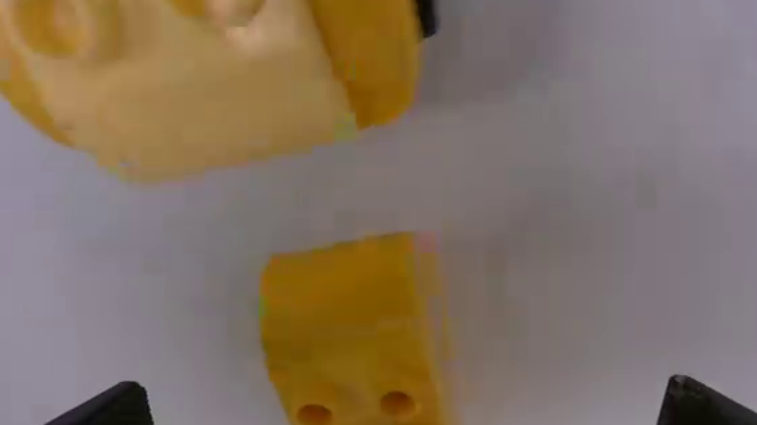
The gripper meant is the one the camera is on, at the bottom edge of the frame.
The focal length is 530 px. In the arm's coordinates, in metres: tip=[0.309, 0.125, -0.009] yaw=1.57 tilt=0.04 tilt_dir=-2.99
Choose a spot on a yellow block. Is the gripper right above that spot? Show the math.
Yellow block: pixel (352, 311)
Spot straight below the gripper: (404, 387)
Error right in the image ≈ -0.009 m
Error up in the image ≈ 0.015 m
Image right, in the arm's axes = (cos(yaw), sin(yaw)) = (cos(1.57), sin(1.57)) = (0.001, 1.000)
Image up, in the arm's axes = (-sin(yaw), cos(yaw)) = (-1.000, 0.001)
Move = error right * image right + error up * image up = -0.009 * (0.001, 1.000) + 0.015 * (-1.000, 0.001) = (-0.015, -0.009) m
Target = tip + move = (0.309, 0.125) + (-0.015, -0.009) = (0.294, 0.116) m
Length of the move = sqrt((-0.015)^2 + (-0.009)^2) = 0.017 m
Lined up (within 0.02 m)? 0.017 < 0.02, so yes
